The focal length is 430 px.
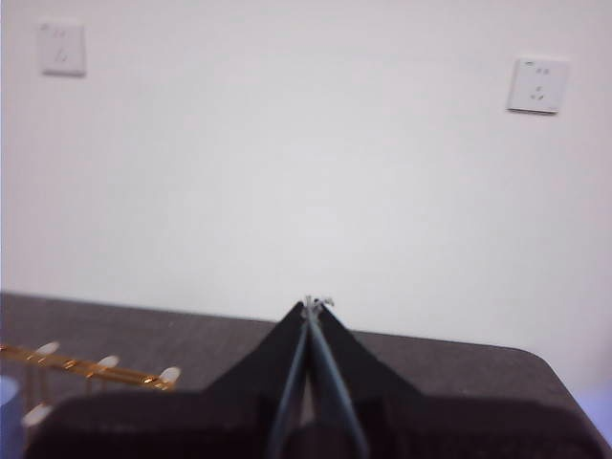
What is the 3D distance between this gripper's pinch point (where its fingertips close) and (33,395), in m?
0.682

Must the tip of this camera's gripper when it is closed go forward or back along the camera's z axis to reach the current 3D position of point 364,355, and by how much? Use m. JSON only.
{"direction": "back", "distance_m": 0.026}

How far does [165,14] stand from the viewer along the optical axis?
2.484 ft

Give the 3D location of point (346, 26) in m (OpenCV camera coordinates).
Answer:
(0.057, -0.347, 0.743)

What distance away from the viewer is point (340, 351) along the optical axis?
0.097 meters

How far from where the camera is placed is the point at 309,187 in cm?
82.8

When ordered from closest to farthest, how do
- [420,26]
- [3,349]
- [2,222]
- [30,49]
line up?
1. [3,349]
2. [420,26]
3. [30,49]
4. [2,222]

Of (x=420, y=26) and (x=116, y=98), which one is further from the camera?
(x=116, y=98)

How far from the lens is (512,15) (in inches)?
28.19

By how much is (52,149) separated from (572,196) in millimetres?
981

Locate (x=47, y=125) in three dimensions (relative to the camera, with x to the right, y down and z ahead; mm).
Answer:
(-502, -194, 817)

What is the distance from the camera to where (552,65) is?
72.4cm

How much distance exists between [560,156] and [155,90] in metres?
0.742

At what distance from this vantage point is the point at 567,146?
2.528ft

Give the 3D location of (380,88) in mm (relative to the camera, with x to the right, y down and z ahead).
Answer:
(118, -248, 767)

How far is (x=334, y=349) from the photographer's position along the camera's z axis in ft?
0.323

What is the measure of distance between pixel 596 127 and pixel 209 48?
69.3 cm

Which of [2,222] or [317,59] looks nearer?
[317,59]

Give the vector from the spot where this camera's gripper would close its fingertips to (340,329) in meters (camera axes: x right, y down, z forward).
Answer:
(0.006, -0.004, -0.013)

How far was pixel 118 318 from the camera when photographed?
859 mm

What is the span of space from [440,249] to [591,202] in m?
0.281

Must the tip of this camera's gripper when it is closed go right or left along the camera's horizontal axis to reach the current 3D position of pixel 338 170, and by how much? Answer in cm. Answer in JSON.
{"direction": "right", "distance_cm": 4.7}

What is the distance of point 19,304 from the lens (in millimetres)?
876

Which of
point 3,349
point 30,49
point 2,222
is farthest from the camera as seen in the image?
point 2,222

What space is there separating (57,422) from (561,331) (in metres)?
0.993

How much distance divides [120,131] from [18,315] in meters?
0.410

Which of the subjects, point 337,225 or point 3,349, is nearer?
point 3,349
